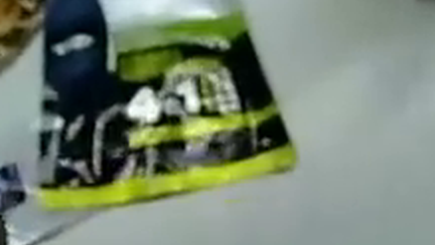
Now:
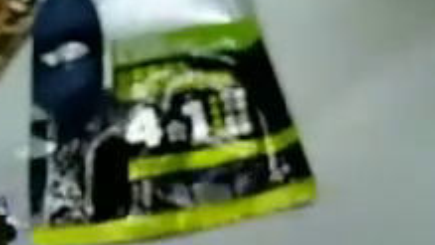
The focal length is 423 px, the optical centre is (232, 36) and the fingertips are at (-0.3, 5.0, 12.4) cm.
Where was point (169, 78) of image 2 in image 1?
[166, 64]
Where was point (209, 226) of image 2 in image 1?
[202, 187]
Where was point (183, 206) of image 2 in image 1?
[179, 169]
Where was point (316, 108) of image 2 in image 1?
[296, 89]
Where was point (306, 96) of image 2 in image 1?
[287, 79]
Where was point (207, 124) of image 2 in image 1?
[199, 101]
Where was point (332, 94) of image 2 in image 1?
[311, 79]
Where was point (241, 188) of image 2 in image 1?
[229, 154]
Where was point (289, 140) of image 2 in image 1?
[270, 114]
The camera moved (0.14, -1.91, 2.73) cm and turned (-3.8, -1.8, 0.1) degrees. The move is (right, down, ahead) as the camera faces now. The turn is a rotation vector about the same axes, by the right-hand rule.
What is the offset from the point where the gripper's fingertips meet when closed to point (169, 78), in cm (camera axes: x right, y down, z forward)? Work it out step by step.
Match in image 1: (166, 64)
Lens distortion: small
With the camera's turn undone = (166, 64) rotated by (3.8, 1.8, -0.1) degrees = (180, 36)
Disparity in y = 36 - 78 = -42 px
Pixels from centre = 36 - 36 = 0 px
Depth = (focal length × move down - pixels from centre × move ahead) / disparity = (423 × (-1.91) - 0 × 2.73) / (-42) = (-807.93 - 0) / (-42) = -807.93 / (-42) = 19.2 cm
Right of the camera = (x - centre x) × depth / focal length = (169 - 232) × 19.2 / 423 = -2.9 cm
Down from the camera = (y - centre y) × depth / focal length = (78 - 36) × 19.2 / 423 = 1.9 cm
Offset = (right, down, depth) - fingertips = (-2.9, 1.9, 19.2) - (-0.3, 5.0, 12.4) = (-2.6, -3.1, 6.8) cm
Would closing now pinch that exact spot? no
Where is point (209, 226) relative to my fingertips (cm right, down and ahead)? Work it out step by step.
Match in image 1: (202, 187)
Lens distortion: too large to triangulate
Depth ≈ 15.0 cm
Right of the camera ≈ -0.9 cm
Down from the camera ≈ 7.2 cm
Offset = (right, down, depth) - fingertips = (-0.9, 7.2, 15.0) - (-0.3, 5.0, 12.4) = (-0.6, 2.2, 2.6) cm
Would closing now pinch that exact spot? no
